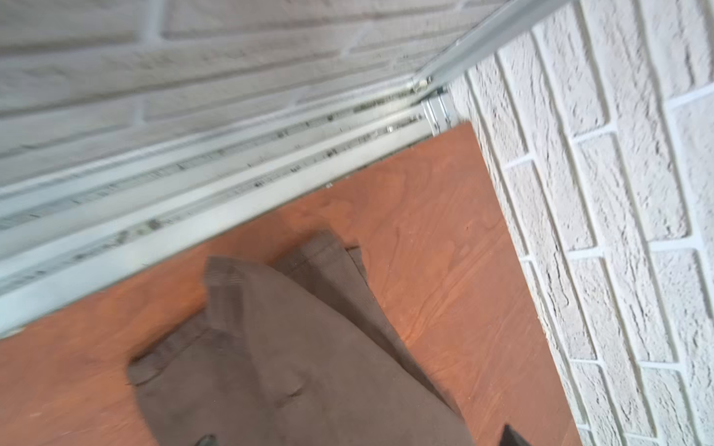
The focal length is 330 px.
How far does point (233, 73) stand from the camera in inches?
8.82

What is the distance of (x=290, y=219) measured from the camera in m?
0.307

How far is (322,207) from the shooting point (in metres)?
0.329

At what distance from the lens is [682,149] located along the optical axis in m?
0.360

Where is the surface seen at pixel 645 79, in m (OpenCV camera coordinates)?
(0.307, -0.140, 0.362)

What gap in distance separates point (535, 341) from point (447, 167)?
303mm

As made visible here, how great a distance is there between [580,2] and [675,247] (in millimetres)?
288

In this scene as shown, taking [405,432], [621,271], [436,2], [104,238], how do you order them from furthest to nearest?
[621,271] → [405,432] → [436,2] → [104,238]

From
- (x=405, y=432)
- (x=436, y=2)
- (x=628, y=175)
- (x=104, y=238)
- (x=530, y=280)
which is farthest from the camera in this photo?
(x=530, y=280)

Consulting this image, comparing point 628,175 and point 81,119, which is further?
point 628,175

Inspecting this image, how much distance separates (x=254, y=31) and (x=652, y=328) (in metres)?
0.572

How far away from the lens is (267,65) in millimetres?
239

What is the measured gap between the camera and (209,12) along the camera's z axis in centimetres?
16.0

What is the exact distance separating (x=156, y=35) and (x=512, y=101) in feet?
1.418

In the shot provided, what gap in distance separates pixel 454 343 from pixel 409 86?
0.328 metres

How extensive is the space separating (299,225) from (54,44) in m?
0.198

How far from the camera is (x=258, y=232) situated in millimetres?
287

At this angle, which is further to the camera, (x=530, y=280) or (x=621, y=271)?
(x=530, y=280)

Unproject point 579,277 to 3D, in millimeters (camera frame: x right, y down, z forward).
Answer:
(329, 77, 478)

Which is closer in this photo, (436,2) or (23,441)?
(23,441)

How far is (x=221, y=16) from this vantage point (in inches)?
6.52

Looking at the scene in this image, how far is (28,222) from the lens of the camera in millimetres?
229

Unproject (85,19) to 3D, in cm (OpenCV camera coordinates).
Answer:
(-10.1, -7.0, 13.3)
